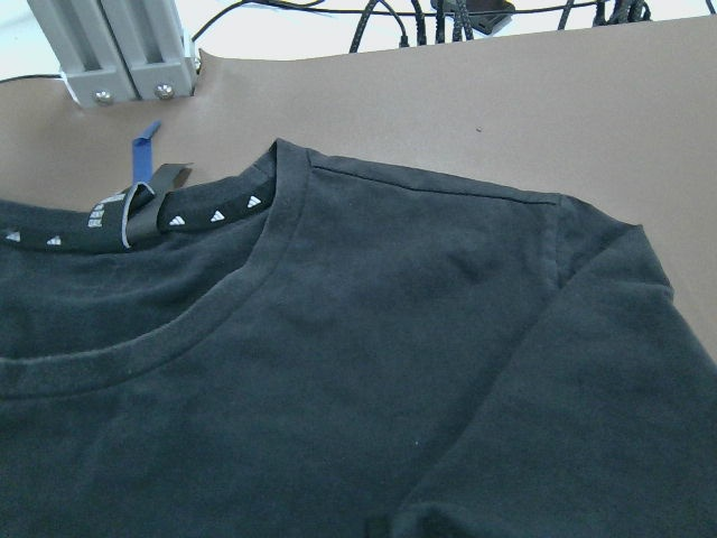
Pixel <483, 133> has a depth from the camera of 29.3 cm.
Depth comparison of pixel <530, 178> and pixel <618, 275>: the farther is pixel <530, 178>.
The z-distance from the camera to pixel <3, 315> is 22.0 cm.
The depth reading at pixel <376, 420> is 20.4 cm.
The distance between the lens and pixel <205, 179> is 27.0 cm.
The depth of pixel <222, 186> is 26.0 cm.
